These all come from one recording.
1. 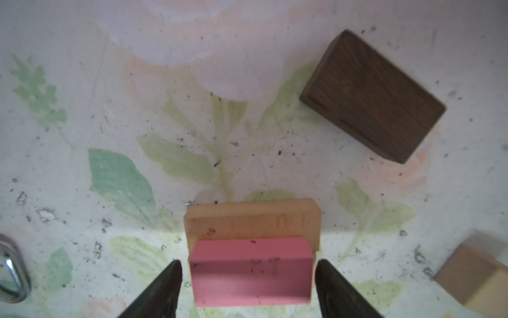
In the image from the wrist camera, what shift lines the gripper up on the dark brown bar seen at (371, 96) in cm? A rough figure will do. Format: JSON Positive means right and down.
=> {"right_cm": 6, "down_cm": -8}
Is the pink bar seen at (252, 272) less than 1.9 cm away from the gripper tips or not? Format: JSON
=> {"estimate": true}
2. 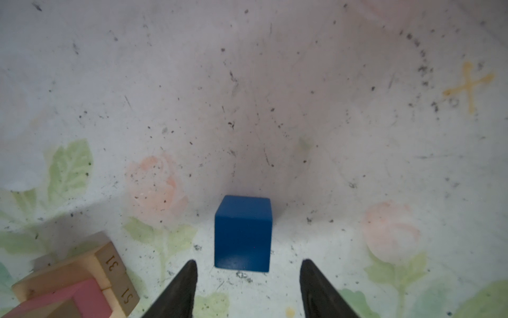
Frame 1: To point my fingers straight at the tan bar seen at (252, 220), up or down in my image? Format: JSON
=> {"estimate": "up"}
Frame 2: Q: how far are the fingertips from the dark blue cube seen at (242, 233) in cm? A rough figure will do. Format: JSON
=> {"estimate_cm": 2}
